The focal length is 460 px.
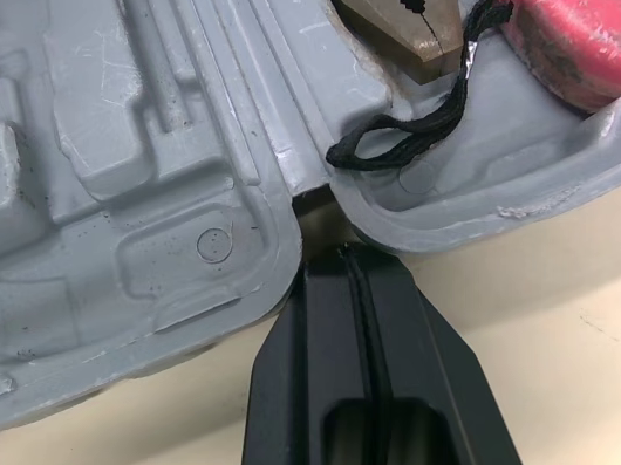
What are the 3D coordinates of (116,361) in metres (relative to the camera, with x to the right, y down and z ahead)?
(-0.034, 0.022, 0.079)

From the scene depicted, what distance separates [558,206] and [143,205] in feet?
0.287

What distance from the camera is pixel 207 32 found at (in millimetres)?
105

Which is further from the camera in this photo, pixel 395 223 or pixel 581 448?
pixel 581 448

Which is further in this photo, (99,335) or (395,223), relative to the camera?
(99,335)

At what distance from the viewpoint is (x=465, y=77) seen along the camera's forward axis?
0.103 meters

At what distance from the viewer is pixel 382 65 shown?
0.106 meters

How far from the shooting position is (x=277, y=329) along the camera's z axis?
0.072 m

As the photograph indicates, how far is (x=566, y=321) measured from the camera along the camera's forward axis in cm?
11.5

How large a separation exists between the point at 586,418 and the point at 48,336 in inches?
4.99

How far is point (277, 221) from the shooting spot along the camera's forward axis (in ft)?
0.285

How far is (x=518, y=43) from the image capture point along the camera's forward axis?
0.345ft

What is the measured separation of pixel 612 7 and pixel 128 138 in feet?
0.335

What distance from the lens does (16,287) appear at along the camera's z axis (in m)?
0.108

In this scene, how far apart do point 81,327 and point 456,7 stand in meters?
0.111

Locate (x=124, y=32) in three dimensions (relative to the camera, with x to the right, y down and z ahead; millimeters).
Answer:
(-45, -48, 107)

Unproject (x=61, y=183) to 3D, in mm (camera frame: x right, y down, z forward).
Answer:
(-62, -12, 111)

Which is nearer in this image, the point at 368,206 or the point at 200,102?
the point at 368,206

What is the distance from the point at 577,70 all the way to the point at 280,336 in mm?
79

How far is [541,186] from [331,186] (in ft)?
0.125

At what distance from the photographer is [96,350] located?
8.0 centimetres
